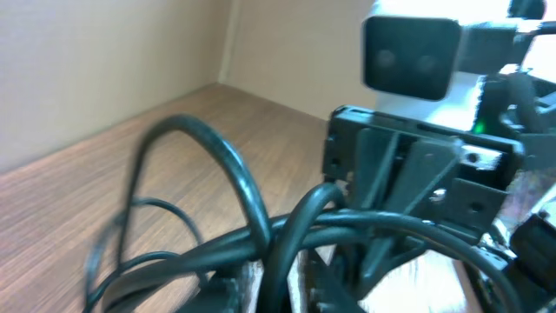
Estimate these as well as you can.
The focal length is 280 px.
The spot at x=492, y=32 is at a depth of 4 in.
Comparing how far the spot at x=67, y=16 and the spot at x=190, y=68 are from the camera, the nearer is the spot at x=67, y=16.
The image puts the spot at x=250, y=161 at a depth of 24 in.
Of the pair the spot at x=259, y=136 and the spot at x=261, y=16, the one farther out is the spot at x=261, y=16.
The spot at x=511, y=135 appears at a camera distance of 8 in.
